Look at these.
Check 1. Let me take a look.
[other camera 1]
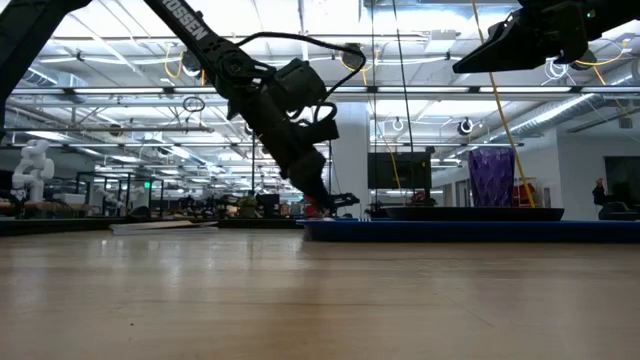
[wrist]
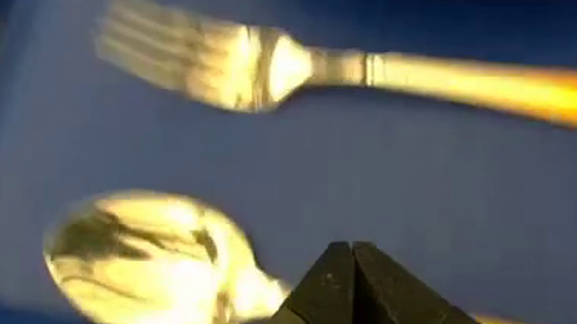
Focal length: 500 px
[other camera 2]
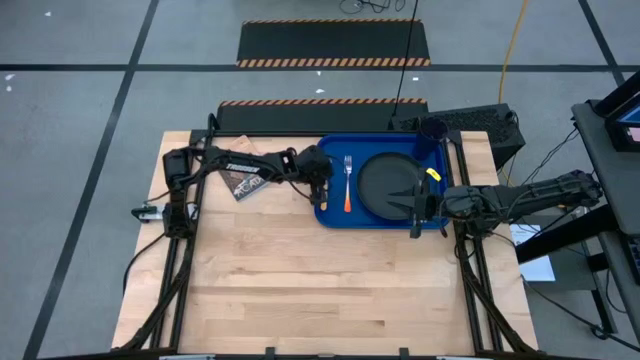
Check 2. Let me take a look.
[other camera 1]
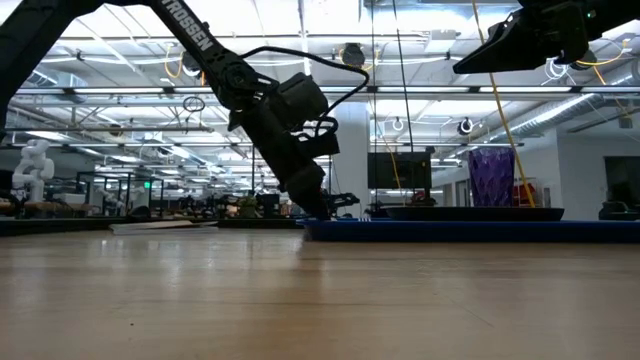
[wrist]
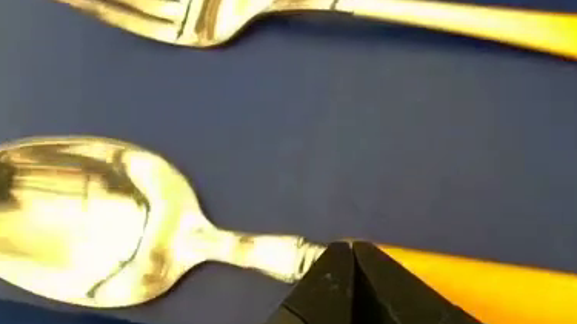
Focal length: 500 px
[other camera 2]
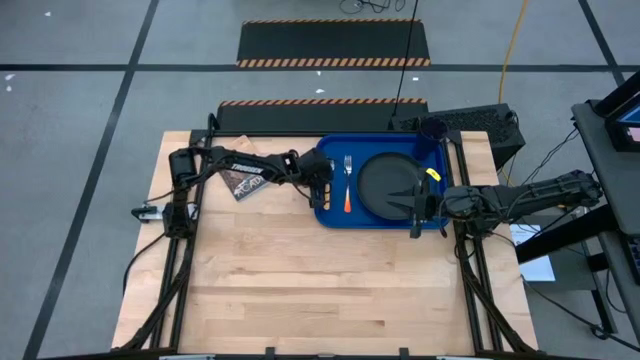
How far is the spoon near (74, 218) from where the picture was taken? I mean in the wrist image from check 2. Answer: about 13.0 centimeters
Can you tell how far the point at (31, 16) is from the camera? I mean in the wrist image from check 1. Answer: about 21.1 centimeters
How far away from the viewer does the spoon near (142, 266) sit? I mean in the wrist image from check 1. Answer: about 14.8 centimeters
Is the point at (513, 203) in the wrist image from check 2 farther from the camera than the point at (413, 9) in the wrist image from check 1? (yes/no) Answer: no
